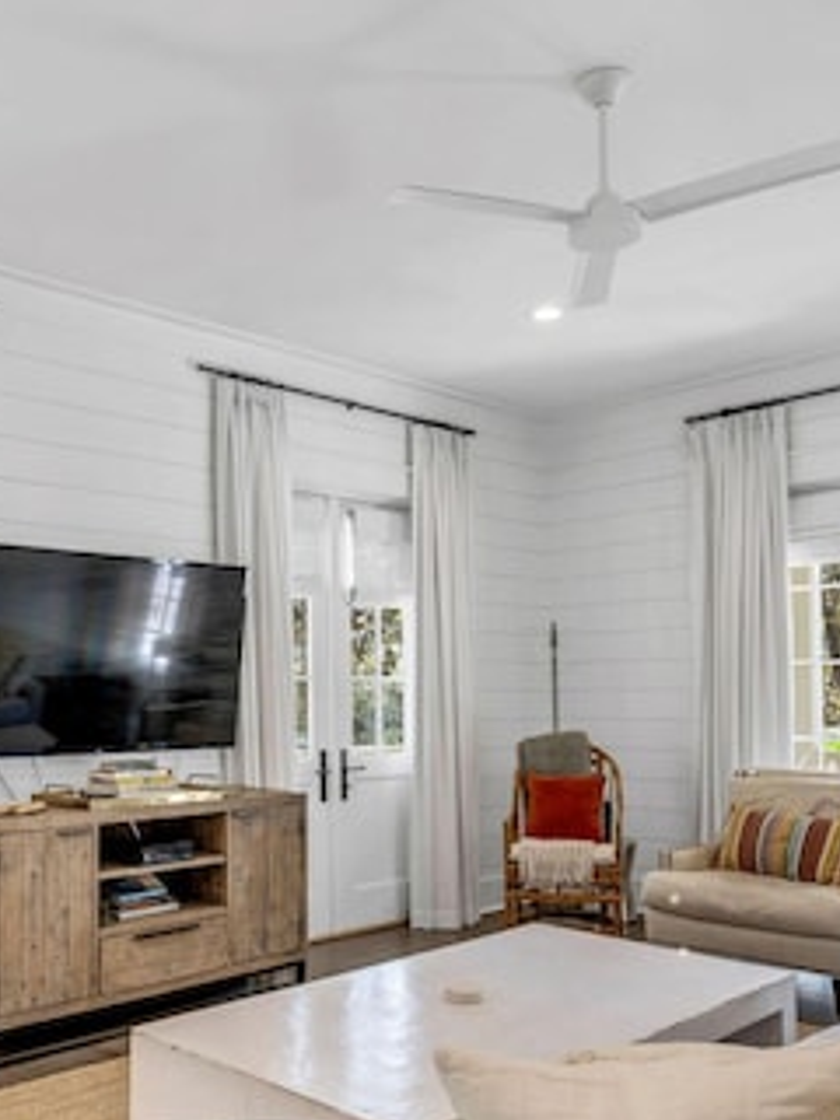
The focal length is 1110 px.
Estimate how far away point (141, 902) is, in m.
4.293
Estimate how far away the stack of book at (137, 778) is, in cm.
448.0
